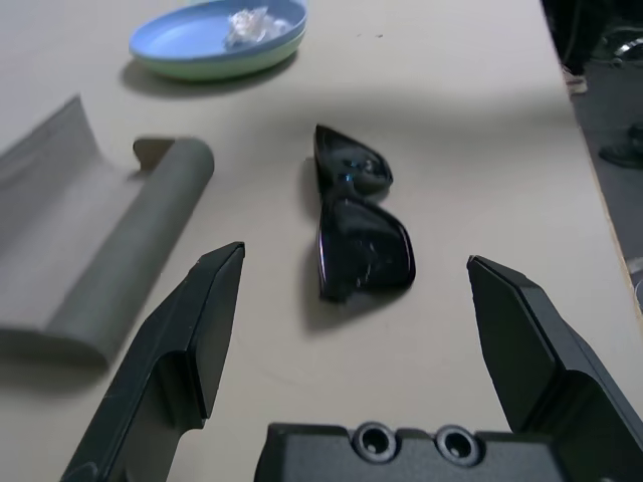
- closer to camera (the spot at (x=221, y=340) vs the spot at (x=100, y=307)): the spot at (x=221, y=340)
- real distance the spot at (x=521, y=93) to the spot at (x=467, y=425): 312 mm
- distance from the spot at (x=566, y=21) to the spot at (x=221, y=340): 2211 mm
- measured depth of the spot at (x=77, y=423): 160 mm
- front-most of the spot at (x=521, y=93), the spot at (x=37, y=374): the spot at (x=37, y=374)
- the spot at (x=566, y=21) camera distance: 1722 mm
